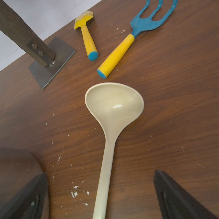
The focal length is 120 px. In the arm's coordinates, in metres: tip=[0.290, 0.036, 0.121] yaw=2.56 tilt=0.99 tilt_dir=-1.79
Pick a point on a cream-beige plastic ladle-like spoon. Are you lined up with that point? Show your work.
Cream-beige plastic ladle-like spoon: pixel (109, 151)
Where the gripper would land if it went straight down: (132, 176)
Error right in the image: about -0.031 m
Error up in the image: about 0.035 m
Image right, in the arm's axes = (cos(yaw), sin(yaw)) = (cos(2.56), sin(2.56)) = (-0.836, 0.549)
Image up, in the arm's axes = (-sin(yaw), cos(yaw)) = (-0.549, -0.836)
Move = error right * image right + error up * image up = -0.031 * (-0.836, 0.549) + 0.035 * (-0.549, -0.836) = (0.007, -0.046) m
Target = tip + move = (0.290, 0.036) + (0.007, -0.046) = (0.297, -0.010) m
Distance to move = sqrt(0.007^2 + (-0.046)^2) = 0.047 m
Lined up (within 0.02 m)? 0.047 >= 0.02, so no
